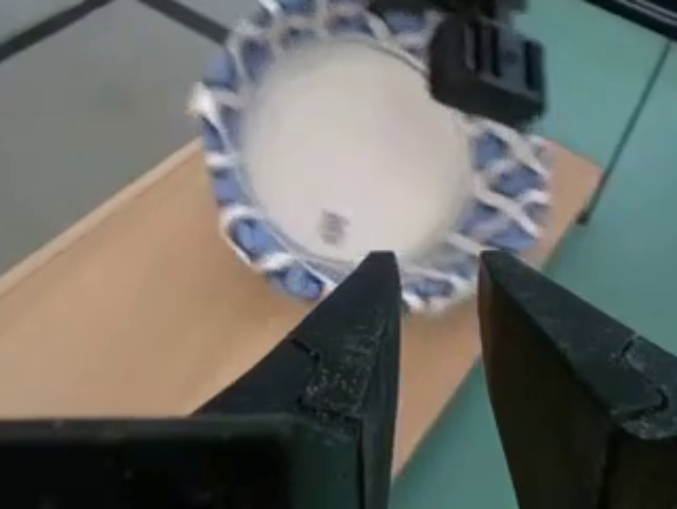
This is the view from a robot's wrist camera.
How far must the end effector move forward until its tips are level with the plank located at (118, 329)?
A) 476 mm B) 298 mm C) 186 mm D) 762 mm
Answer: C)
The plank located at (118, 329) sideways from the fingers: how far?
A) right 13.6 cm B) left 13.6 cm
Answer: B)
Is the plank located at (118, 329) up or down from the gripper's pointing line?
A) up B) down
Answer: B)
